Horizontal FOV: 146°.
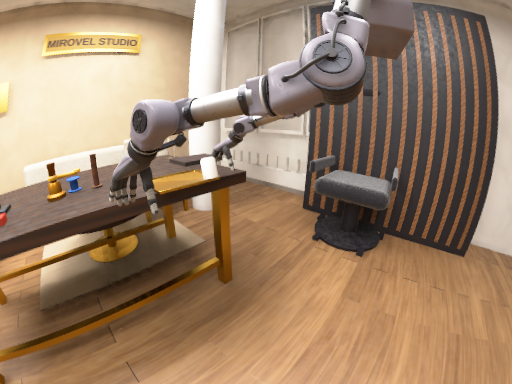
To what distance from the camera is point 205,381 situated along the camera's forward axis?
0.593 meters

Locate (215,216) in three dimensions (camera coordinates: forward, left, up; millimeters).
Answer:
(1109, 228, -138)

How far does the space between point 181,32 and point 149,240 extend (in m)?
3.499

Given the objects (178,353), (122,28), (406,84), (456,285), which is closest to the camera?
(178,353)

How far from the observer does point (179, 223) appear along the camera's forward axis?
1994 millimetres

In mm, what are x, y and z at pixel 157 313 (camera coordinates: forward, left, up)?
(938, 583, -719)

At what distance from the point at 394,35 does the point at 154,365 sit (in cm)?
151.3

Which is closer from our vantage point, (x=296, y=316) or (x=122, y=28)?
(x=296, y=316)

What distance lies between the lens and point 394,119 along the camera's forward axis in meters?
1.548

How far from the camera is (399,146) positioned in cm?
158.5

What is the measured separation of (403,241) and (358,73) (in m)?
2.166

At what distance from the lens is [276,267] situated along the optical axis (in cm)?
143.6

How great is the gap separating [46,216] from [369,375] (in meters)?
1.516

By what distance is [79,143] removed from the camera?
2011 millimetres

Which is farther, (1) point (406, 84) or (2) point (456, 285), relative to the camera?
(1) point (406, 84)

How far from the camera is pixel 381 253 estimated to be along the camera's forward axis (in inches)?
60.33

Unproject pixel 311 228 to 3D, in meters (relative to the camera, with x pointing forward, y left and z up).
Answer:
(2.018, -0.579, -0.381)

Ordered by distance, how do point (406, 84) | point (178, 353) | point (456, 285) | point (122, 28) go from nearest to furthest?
point (178, 353) → point (456, 285) → point (406, 84) → point (122, 28)

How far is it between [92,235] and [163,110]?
2085 millimetres

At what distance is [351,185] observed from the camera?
5.032ft

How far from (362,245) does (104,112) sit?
3645mm

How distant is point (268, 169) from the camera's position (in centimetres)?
312.4

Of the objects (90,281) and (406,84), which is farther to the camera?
(406,84)
